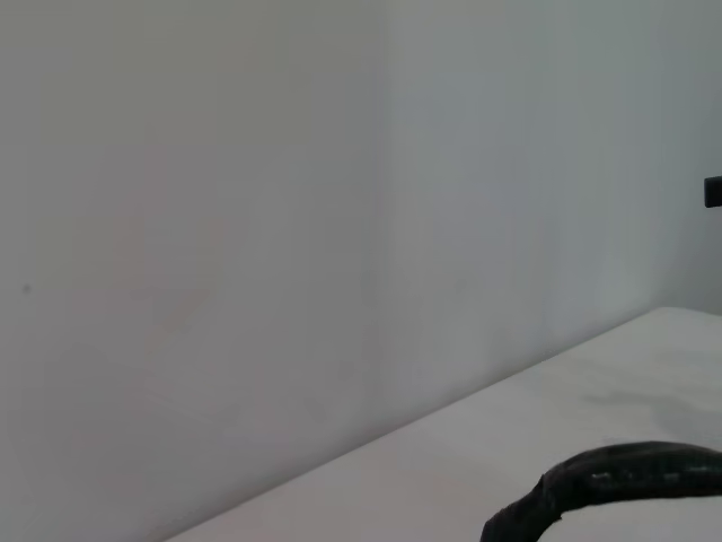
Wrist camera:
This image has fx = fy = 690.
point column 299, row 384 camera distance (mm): 460
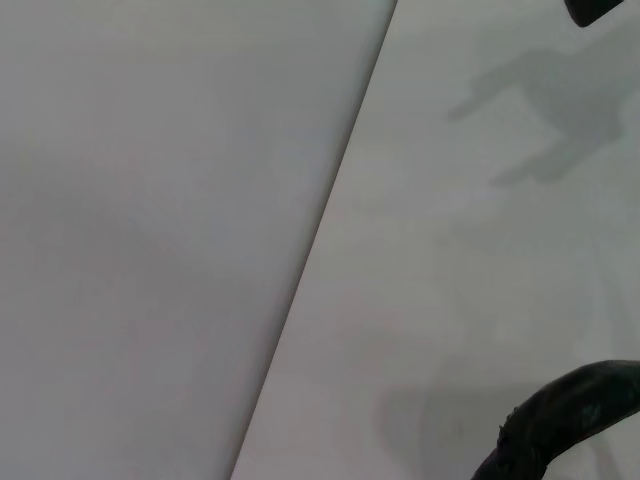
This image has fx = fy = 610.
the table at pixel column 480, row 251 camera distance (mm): 402
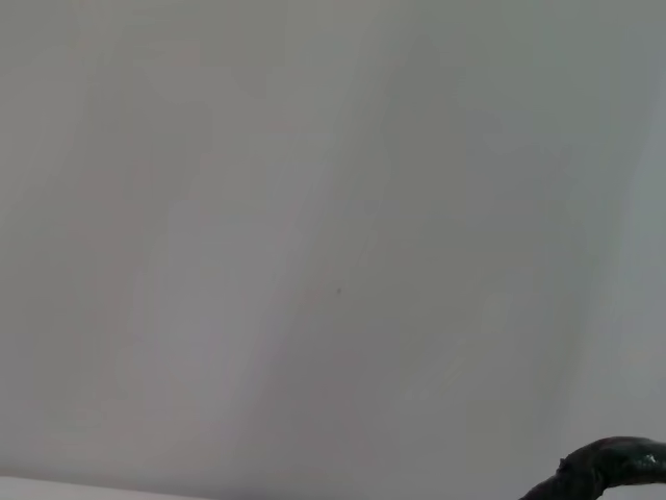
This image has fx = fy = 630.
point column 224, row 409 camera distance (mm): 446
